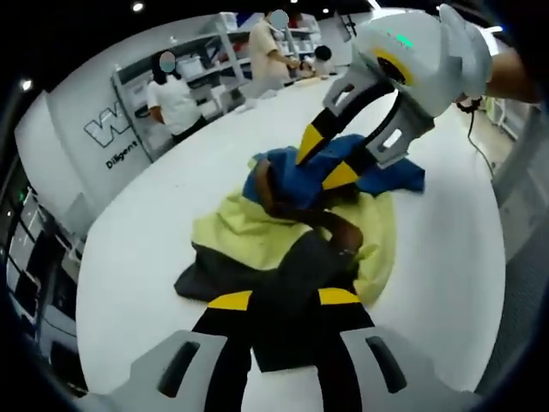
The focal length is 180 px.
Work out how far the spot at pixel 260,236 is from the camera's viewpoint.
(A) 1.2 feet
(B) 0.6 feet
Answer: B
The spot at pixel 203,120 to the spot at pixel 168,146, how far?
(A) 7.5 feet
(B) 3.7 feet
(C) 1.8 feet
Answer: C
When you look at this picture and think about how far things are from the camera, which would you say is nearer, the spot at pixel 310,166 or the spot at pixel 168,146?
(A) the spot at pixel 168,146
(B) the spot at pixel 310,166
Answer: B
Of the spot at pixel 334,79 and the spot at pixel 141,160, which one is farther from the camera?
(A) the spot at pixel 141,160
(B) the spot at pixel 334,79
Answer: A
The spot at pixel 184,118 is how far from the camera?
(A) 8.0 feet
(B) 4.3 feet
(C) 15.2 feet
(D) 28.6 feet
Answer: B
